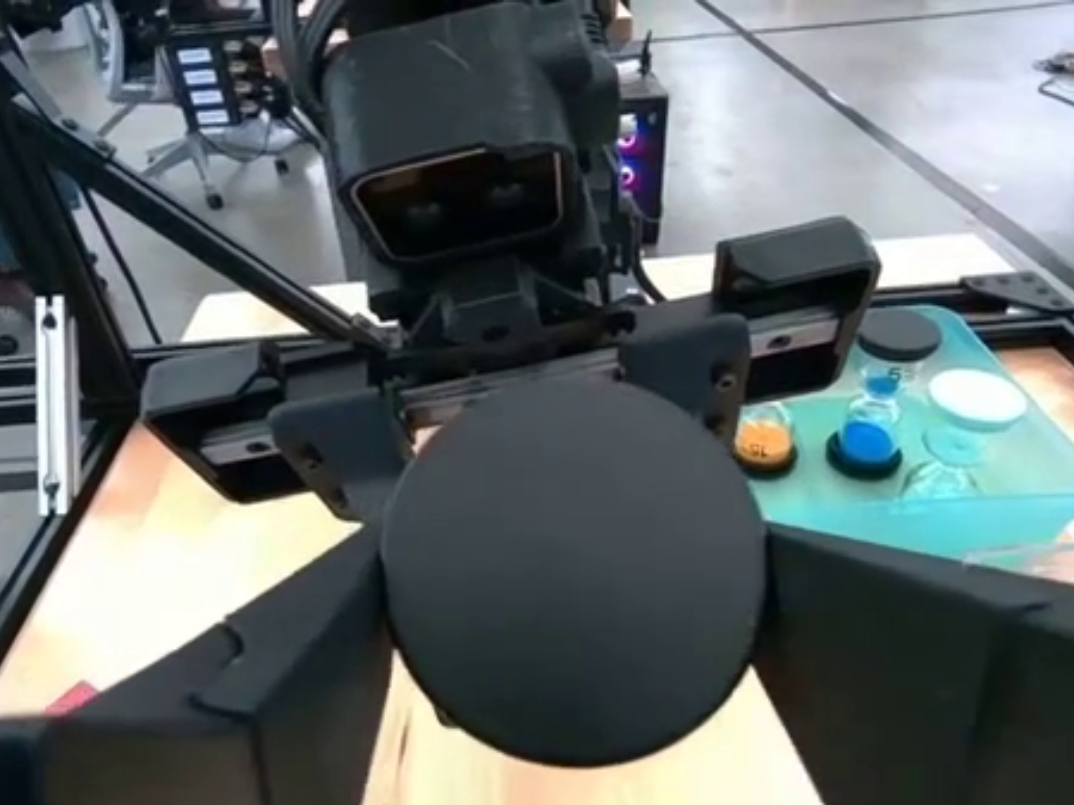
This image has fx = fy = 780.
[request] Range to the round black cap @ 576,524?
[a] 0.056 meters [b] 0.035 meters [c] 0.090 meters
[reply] c
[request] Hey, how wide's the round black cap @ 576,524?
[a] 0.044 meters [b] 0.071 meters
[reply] a
